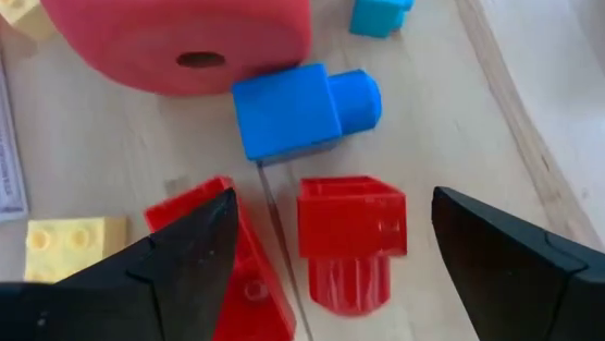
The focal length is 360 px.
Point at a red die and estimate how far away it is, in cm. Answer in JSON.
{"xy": [184, 23], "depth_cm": 10.2}
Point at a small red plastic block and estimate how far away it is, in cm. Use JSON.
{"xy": [257, 323], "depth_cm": 12.4}
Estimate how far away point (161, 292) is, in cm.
6.0
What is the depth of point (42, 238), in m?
0.143
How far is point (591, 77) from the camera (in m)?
0.173
